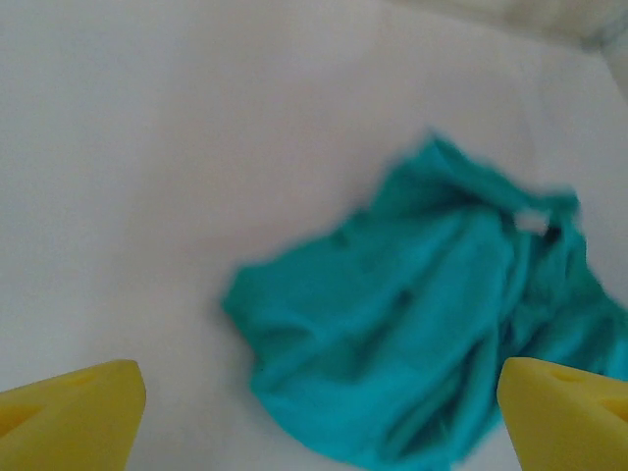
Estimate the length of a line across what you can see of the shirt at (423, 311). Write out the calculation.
Physical span: about 17.6 cm
Edge pixels: (368, 203), (485, 434)
Span in pixels = sqrt((485 - 368)^2 + (434 - 203)^2) = 259 px
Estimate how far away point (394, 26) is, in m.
0.427
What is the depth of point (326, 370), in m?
0.211
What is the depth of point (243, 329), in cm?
22.7
